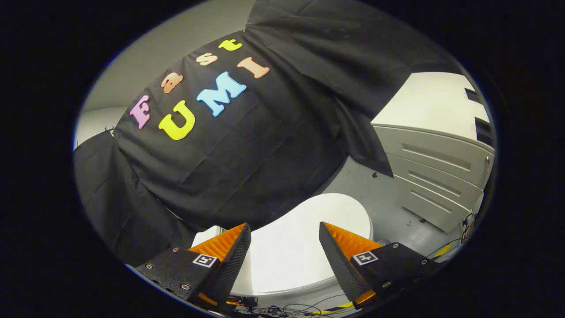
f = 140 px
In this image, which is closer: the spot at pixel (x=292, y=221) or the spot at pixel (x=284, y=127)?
The spot at pixel (x=292, y=221).
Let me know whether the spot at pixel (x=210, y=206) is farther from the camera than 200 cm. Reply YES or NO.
NO.
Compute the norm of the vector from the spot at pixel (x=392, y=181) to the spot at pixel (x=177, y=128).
164.7 cm.
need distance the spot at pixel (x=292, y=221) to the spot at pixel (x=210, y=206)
83.9 cm.
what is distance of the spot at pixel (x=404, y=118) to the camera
25.4 cm.
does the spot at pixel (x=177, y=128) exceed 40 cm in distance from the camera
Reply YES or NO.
YES.
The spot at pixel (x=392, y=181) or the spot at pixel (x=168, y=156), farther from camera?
The spot at pixel (x=168, y=156).
